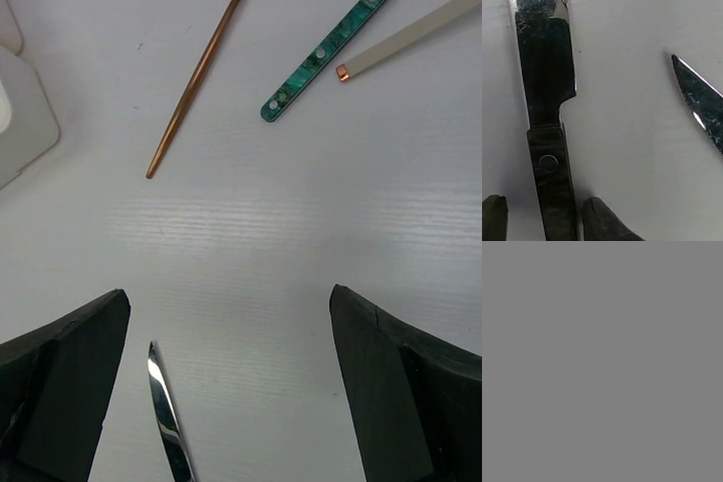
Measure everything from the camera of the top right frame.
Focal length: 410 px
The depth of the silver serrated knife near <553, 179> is 139 millimeters.
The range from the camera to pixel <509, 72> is 130 millimeters.
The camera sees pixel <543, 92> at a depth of 130 millimeters.
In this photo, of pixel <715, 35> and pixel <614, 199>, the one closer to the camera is pixel <715, 35>.
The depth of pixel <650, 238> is 153 millimeters.
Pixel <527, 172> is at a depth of 143 millimeters.
